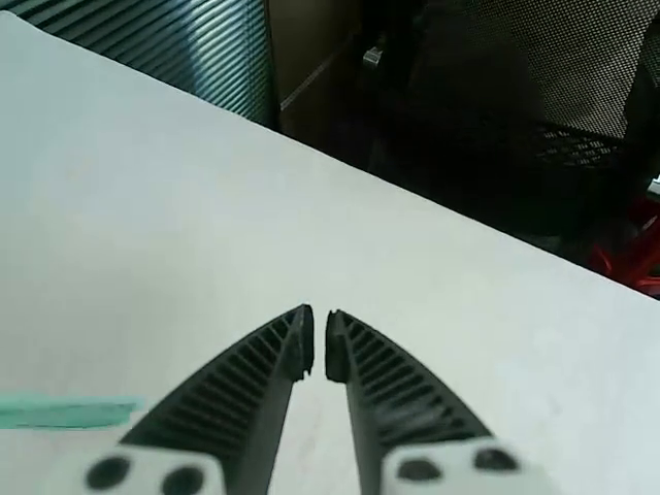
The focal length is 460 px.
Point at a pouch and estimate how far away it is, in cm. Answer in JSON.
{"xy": [67, 414], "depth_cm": 32.2}
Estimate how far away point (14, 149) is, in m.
0.44
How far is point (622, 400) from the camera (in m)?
0.39
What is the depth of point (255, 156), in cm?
47.8
